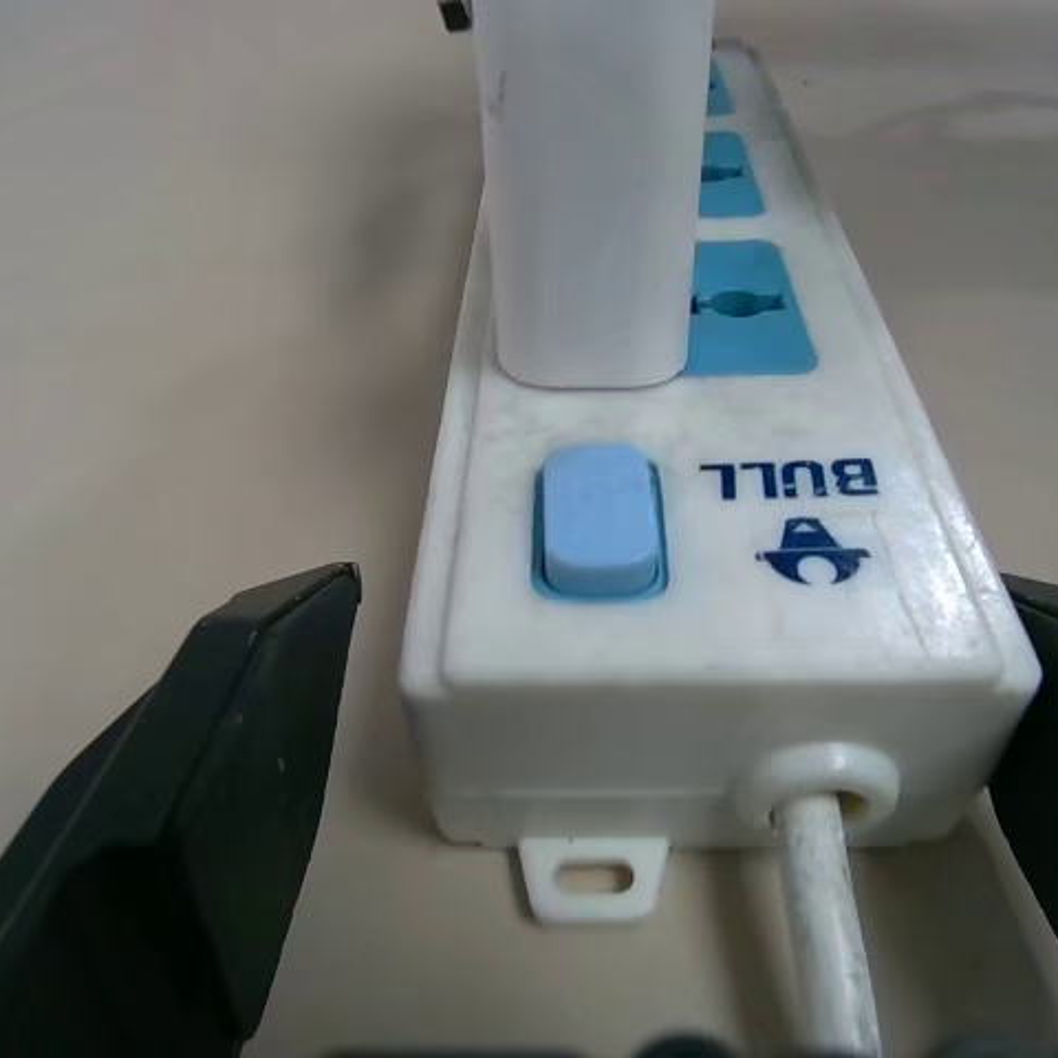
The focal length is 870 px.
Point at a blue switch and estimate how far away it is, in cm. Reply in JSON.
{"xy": [596, 497], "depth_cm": 8.3}
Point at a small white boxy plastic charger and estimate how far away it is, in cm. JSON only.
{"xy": [715, 618], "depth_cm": 7.7}
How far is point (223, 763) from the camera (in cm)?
6.4
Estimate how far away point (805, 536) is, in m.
0.084
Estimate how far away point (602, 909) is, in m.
0.087
